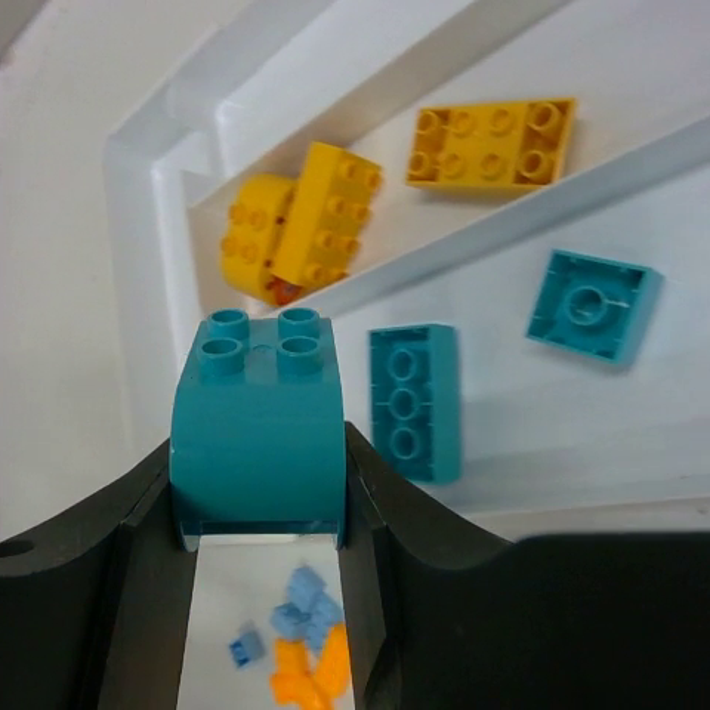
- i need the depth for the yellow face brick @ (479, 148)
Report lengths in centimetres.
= 22.0
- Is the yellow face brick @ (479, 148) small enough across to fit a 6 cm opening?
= yes
